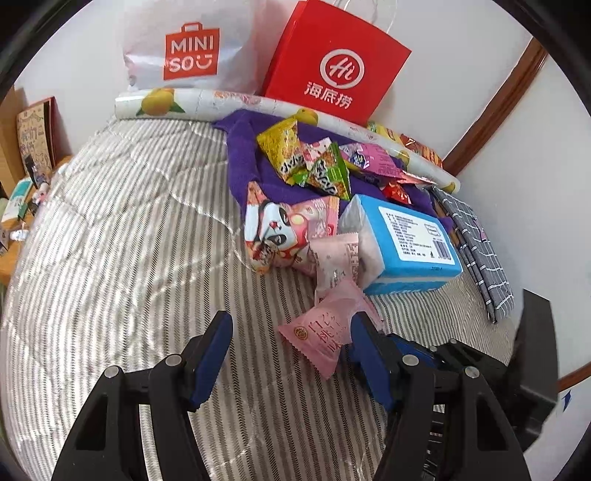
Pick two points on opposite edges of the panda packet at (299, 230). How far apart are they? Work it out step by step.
Real size ≈ 8.2 cm
Edges: (244, 226), (335, 233)
Apparent size = √((335 − 244)² + (233 − 226)²) = 91 px
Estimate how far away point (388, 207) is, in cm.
22.6
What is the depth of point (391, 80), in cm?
31.9
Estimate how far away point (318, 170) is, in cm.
24.4
